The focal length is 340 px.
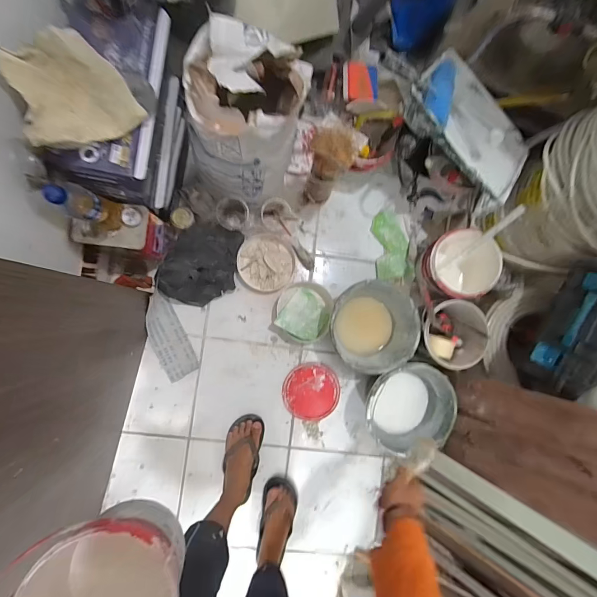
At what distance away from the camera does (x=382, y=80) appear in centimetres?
118.3

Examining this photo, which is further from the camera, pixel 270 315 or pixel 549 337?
pixel 270 315

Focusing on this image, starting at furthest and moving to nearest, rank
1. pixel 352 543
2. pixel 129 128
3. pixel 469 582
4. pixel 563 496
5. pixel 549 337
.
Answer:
pixel 352 543 > pixel 469 582 > pixel 549 337 > pixel 563 496 > pixel 129 128

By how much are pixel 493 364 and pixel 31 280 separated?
1076 millimetres

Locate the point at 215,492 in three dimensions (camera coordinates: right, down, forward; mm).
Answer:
(-254, 589, 1047)

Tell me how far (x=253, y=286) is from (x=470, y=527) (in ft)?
2.947

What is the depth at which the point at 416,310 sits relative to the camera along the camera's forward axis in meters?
0.952

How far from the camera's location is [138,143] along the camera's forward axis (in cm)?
64.2

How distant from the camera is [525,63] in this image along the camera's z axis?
3.230 ft

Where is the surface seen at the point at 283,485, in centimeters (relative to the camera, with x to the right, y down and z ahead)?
(-4.4, 56.4, 103.5)

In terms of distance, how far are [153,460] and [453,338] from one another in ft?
3.169

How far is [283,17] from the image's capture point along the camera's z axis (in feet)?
3.040

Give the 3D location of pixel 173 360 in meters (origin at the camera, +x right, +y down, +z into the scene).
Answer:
(-0.381, 0.187, 1.044)

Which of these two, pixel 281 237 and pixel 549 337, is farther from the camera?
pixel 281 237

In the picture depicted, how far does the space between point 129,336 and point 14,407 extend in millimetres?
379

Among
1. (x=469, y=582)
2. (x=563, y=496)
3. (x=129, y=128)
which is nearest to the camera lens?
(x=129, y=128)

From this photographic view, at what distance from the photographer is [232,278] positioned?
1055 millimetres

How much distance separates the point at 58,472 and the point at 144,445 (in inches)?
13.92

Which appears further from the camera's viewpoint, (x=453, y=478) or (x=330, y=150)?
(x=453, y=478)

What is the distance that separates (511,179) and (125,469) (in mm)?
1364

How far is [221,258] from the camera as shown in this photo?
104.2 cm

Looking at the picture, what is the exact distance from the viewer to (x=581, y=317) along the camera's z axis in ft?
2.523

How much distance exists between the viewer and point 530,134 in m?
1.051
